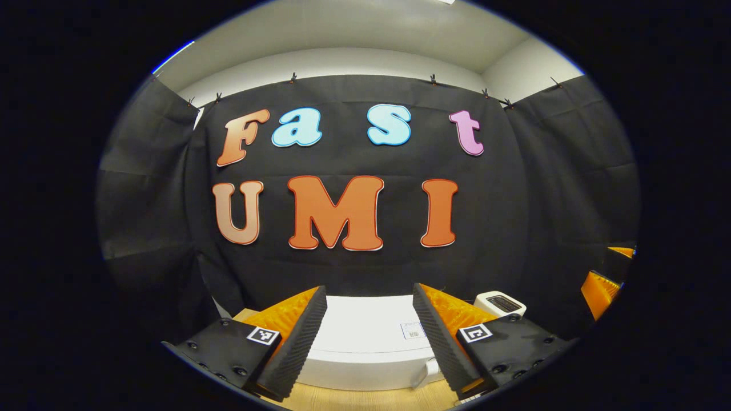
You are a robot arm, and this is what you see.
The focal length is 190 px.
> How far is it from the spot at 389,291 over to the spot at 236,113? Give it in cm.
Approximately 122.1 cm
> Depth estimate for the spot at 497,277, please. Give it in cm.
Approximately 66.4 cm
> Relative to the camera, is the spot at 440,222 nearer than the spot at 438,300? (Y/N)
N
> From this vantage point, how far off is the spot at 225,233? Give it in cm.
Approximately 65.4 cm
